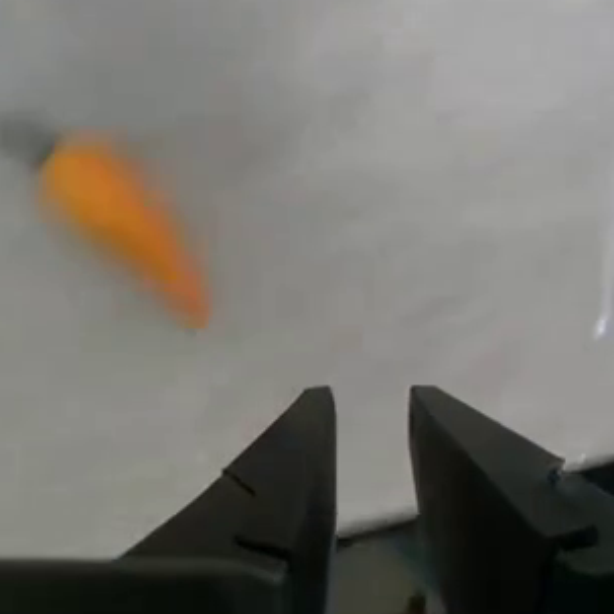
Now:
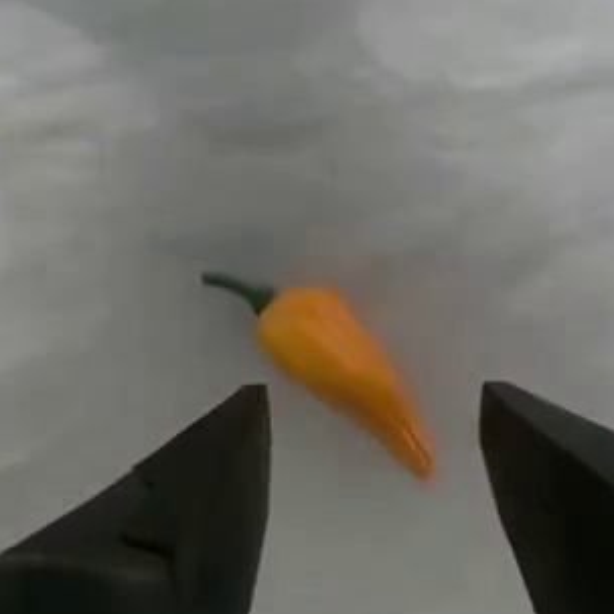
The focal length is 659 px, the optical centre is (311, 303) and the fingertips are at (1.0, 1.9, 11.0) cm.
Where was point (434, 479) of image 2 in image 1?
[207, 328]
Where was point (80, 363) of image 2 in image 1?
out of view
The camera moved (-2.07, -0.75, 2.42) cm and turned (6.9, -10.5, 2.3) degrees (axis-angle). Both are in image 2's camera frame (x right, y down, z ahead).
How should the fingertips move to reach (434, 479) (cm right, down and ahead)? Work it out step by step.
Same point in image 1: (207, 328)
Lens distortion: small
With the camera's turn undone = (207, 328) rotated by (-6.9, 10.5, -2.3) degrees = (331, 409)
Disparity in x = 331 - 434 = -103 px
Pixels from centre = 331 - 311 = 20 px
Depth = (focal length · move right - pixels from centre · move ahead) / disparity = (659 · (-2.07) - 20 · 2.42) / (-103) = (-1364.13 - 48.4) / (-103) = -1412.53 / (-103) = 13.7 cm
Right of the camera = (x - centre x) · depth / focal length = (434 - 311) · 13.7 / 659 = 2.6 cm
Down from the camera = (y - centre y) · depth / focal length = (479 - 303) · 13.7 / 659 = 3.7 cm
From the fingertips = (right, down, depth) - fingertips = (2.6, 3.7, 13.7) - (1.0, 1.9, 11.0) = (1.6, 1.8, 2.7) cm
Would the fingertips close on that exact spot? no
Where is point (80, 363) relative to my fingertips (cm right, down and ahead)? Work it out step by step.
Same point in image 1: out of view, so can't triangulate
Estimated depth ≈ 12.6 cm
Right of the camera = (x - centre x) · depth / focal length = (80 - 311) · 12.6 / 659 = -4.4 cm
Down from the camera = (y - centre y) · depth / focal length = (363 - 303) · 12.6 / 659 = 1.1 cm
From the fingertips = (right, down, depth) - fingertips = (-4.4, 1.1, 12.6) - (1.0, 1.9, 11.0) = (-5.4, -0.8, 1.6) cm
Would the fingertips close on that exact spot? no
